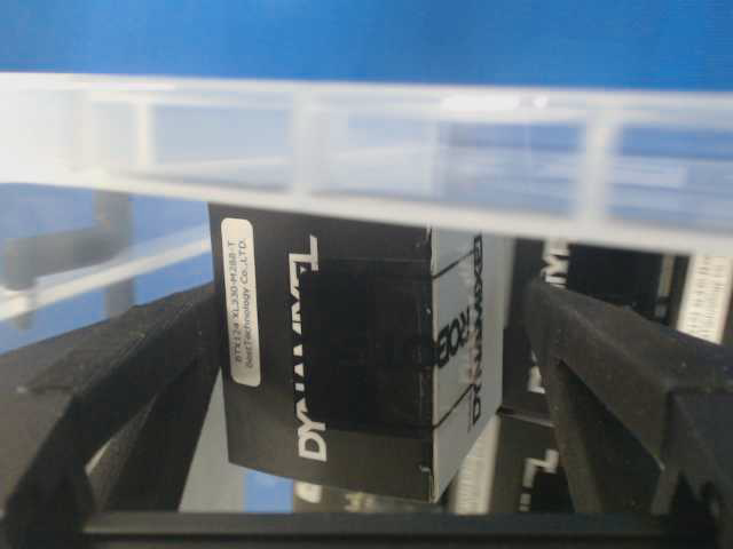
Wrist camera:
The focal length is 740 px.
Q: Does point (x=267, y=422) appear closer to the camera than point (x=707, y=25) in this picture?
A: yep
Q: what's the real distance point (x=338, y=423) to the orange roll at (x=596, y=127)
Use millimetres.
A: I don't see any orange roll in this image.
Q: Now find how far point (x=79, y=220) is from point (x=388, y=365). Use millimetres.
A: 65 mm
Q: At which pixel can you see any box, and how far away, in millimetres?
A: (x=345, y=366), 138 mm
